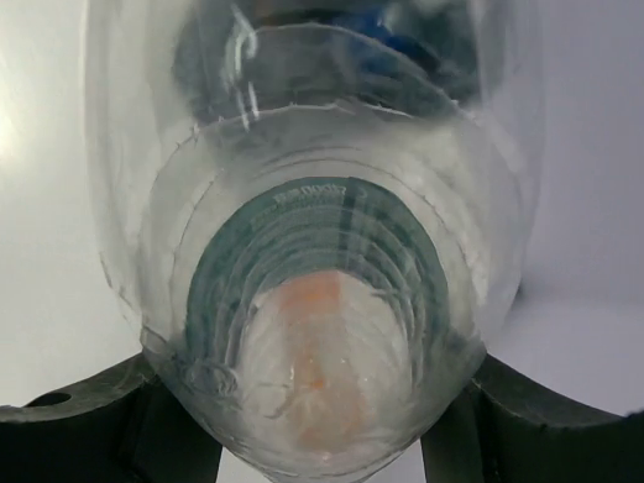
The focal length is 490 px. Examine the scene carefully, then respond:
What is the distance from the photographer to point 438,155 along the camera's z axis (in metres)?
0.33

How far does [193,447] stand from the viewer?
0.11m

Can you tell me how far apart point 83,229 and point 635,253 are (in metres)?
0.57

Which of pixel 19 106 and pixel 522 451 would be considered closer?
pixel 522 451

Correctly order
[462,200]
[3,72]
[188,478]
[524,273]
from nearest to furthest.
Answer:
[188,478] → [462,200] → [3,72] → [524,273]

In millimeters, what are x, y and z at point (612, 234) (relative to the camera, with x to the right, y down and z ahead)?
(333, -9, 539)

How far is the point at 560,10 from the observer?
17.83 inches

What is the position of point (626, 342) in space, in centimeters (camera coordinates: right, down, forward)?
(34.7, 11.6, 53.2)

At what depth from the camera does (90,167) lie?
41.0 cm

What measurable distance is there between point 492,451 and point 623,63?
0.49m

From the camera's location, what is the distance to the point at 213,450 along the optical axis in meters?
0.12

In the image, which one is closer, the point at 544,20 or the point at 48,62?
the point at 48,62

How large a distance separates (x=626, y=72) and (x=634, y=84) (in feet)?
0.05

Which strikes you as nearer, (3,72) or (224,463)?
(3,72)

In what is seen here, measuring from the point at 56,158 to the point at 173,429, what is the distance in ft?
1.21

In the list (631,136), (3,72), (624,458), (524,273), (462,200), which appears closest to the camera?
(624,458)

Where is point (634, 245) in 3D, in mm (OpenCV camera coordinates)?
(351, 4, 525)

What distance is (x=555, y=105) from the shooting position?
509 millimetres

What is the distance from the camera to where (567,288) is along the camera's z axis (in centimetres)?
63.3

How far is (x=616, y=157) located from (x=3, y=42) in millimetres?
562

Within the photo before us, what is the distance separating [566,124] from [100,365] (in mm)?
515

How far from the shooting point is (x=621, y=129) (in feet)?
1.54

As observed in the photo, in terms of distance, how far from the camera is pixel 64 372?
1.317ft
